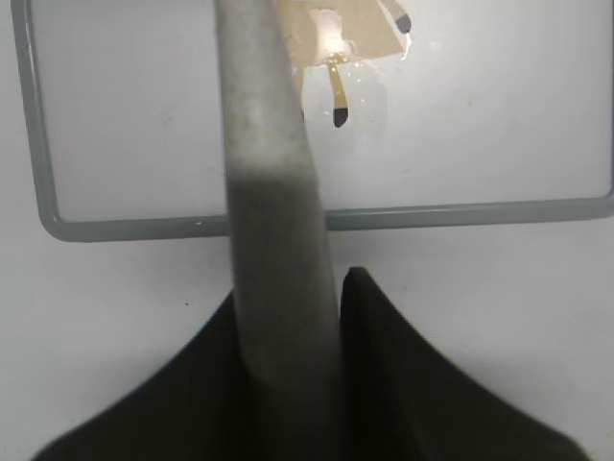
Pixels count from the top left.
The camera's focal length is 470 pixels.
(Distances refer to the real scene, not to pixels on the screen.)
### What is the distance between point (488, 252) and point (35, 135), measured point to point? Roughly is fine.
19 cm

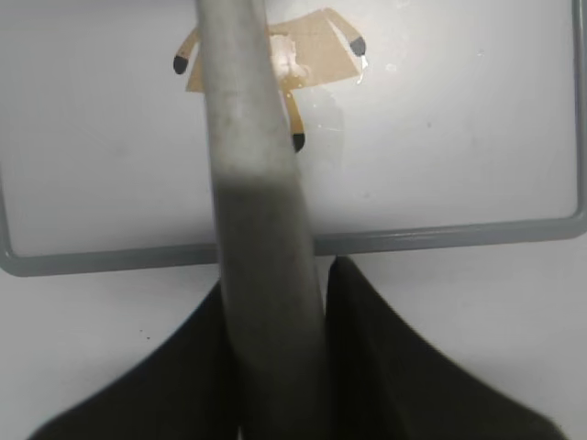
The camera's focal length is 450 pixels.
### What is the distance between point (208, 387) and point (73, 52), measured point to point? Roughly is fine.
15 cm

